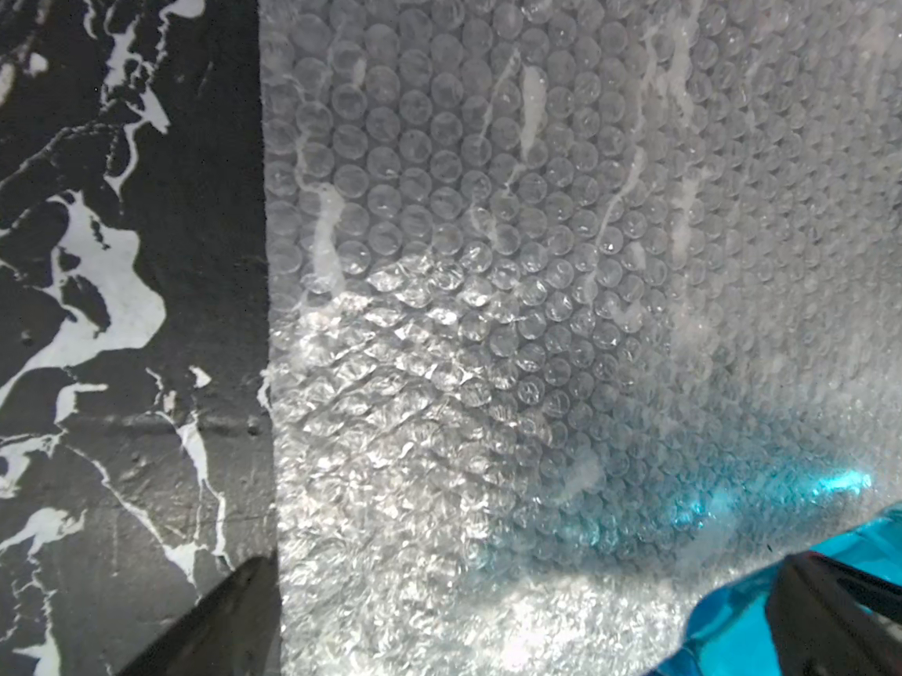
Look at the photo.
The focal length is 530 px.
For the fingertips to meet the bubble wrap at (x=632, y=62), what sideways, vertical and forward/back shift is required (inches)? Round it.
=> 1 inch to the right, 3 inches up, 5 inches forward
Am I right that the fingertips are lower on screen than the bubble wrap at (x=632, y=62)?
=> yes
